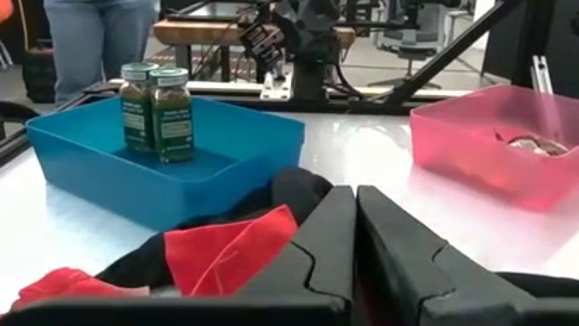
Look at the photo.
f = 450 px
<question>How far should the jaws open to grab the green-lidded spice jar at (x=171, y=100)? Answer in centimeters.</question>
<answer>4.3 cm.</answer>
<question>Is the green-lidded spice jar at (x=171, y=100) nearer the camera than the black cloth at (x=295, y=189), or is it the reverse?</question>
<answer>The black cloth.</answer>
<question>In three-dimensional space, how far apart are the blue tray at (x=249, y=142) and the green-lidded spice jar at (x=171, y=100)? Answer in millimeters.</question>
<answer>105 mm.</answer>
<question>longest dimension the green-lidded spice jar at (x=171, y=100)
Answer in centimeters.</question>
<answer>11.4 cm.</answer>
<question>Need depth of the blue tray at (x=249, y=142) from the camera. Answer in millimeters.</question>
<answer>557 mm.</answer>
